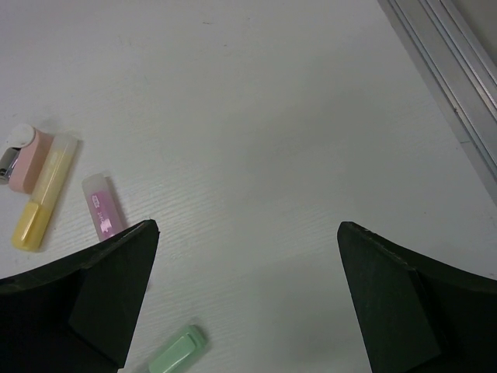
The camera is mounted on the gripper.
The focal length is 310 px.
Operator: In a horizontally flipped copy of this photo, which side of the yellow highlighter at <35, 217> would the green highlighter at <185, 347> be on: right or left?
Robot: Left.
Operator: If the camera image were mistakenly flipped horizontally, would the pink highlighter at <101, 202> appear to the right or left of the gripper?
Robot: Right.
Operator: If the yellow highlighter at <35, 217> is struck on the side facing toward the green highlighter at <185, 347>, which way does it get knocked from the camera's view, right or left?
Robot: Left.
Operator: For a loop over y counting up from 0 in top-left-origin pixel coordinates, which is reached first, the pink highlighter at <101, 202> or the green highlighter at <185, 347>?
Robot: The pink highlighter.
